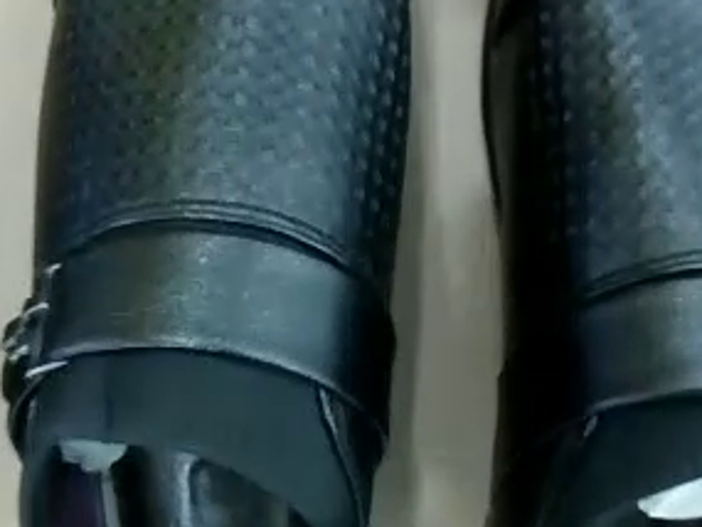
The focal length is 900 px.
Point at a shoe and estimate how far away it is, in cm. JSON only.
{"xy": [220, 116], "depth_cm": 15.8}
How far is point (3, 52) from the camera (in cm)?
22.0
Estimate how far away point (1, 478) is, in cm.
25.4
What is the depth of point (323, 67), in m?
0.163
